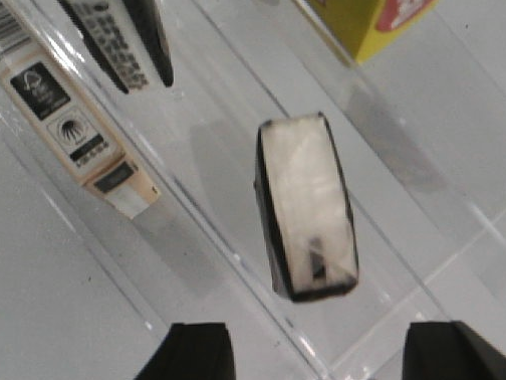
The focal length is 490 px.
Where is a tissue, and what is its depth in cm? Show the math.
Location: (305, 209)
Opposite edges: (289, 119), (321, 299)
Apparent size = √((321 − 289)² + (299 − 119)²) = 183 px
Actual size ≈ 5.7 cm
Distance = focal length × actual size ÷ apparent size = 490 × 5.7 ÷ 183 = 15.3 cm
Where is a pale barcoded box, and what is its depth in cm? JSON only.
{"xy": [74, 123], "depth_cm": 20.8}
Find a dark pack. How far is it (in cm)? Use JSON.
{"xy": [124, 39], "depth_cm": 18.2}
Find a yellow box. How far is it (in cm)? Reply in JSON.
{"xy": [375, 22], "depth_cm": 14.6}
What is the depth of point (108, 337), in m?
0.28
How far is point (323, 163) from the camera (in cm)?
15.3
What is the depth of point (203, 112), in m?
0.30
